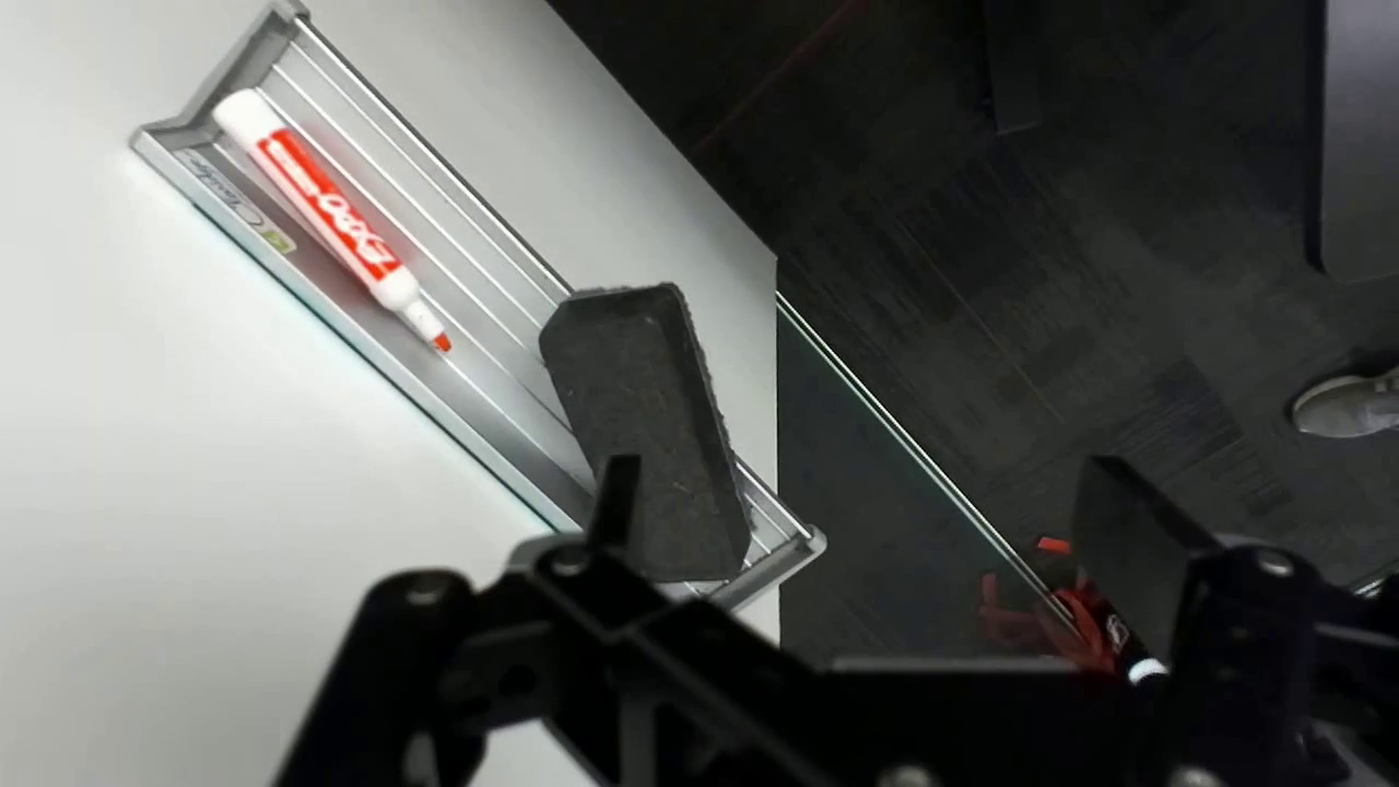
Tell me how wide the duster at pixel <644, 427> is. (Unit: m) 0.056 m.
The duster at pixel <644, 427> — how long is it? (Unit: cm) 12.7 cm.
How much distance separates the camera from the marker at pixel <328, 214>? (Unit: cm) 30.5 cm.
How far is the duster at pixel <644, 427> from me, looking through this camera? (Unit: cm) 30.6 cm.
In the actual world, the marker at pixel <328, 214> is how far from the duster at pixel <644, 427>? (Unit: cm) 14.5 cm.
